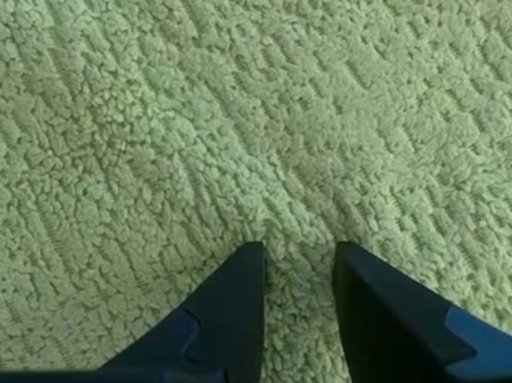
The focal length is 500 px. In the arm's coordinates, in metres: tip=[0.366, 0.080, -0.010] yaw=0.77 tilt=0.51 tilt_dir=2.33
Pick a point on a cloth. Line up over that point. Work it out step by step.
Cloth: pixel (297, 258)
Where the gripper would land: (299, 263)
Error right in the picture ≈ -0.001 m
Error up in the picture ≈ 0.001 m
Picture right, in the arm's axes = (cos(yaw), sin(yaw)) = (cos(0.77), sin(0.77)) = (0.718, 0.696)
Picture up, in the arm's axes = (-sin(yaw), cos(yaw)) = (-0.696, 0.718)
Move = error right · picture right + error up · picture up = -0.001 · (0.718, 0.696) + 0.001 · (-0.696, 0.718) = (-0.001, 0.000) m
New position = tip + move = (0.366, 0.080) + (-0.001, 0.000) = (0.365, 0.080) m
Distance to move = √((-0.001)² + 0.000²) = 0.001 m
Already lined up (within 0.02 m)? 0.001 < 0.02, so yes
